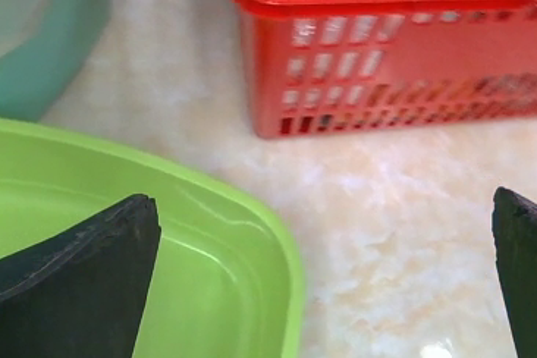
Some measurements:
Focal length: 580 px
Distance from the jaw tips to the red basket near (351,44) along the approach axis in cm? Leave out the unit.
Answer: 15.2
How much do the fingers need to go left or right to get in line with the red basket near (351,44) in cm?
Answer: right by 1.5
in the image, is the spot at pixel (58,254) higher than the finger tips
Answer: no
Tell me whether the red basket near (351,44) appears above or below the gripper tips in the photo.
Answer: above
